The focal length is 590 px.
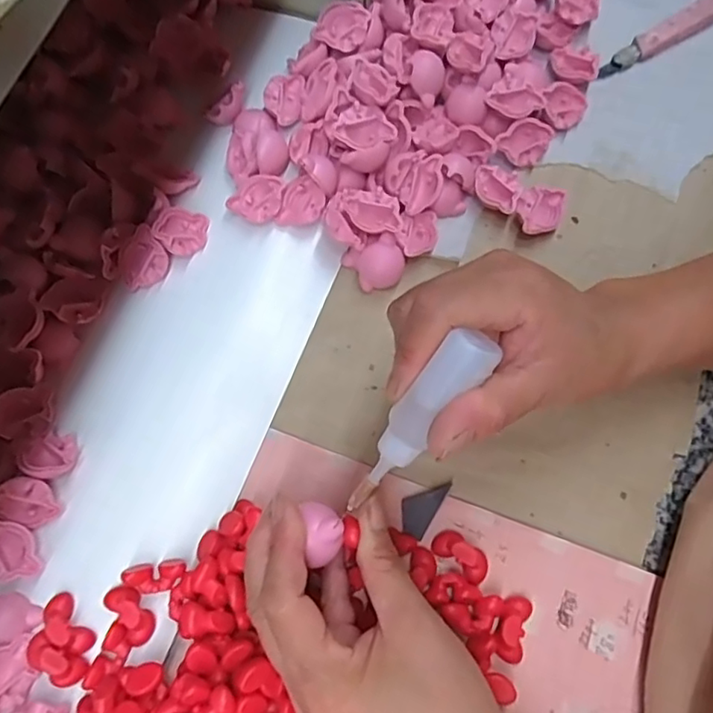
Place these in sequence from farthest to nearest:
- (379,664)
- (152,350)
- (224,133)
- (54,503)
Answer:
(224,133), (152,350), (54,503), (379,664)

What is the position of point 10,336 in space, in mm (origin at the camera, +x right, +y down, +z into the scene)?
(-193, -11, 329)

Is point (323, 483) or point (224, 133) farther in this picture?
point (224, 133)

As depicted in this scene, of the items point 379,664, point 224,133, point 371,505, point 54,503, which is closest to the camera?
point 379,664

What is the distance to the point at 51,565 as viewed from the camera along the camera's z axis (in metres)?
0.316

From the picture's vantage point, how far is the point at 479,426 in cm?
22.1

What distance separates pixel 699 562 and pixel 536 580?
0.255ft

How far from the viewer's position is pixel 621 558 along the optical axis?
0.316m

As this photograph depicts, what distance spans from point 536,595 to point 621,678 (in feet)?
0.180

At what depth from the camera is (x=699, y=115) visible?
15.55 inches

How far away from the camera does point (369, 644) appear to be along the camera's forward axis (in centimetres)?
24.6

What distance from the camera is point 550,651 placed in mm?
304

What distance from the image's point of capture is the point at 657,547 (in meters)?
0.318

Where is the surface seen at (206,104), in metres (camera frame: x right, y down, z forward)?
(-0.104, -0.174, 0.409)

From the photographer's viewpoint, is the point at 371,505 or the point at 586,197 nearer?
the point at 371,505

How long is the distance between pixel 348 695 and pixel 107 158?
33.2 cm

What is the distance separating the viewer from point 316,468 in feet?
1.116

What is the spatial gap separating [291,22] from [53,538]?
0.373 m

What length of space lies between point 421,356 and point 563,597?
0.172 m

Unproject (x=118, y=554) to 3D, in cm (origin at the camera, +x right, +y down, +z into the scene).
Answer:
(-12.9, 10.7, 32.1)

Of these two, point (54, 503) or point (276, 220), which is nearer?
point (54, 503)

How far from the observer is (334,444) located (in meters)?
0.344

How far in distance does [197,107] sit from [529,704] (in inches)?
16.29
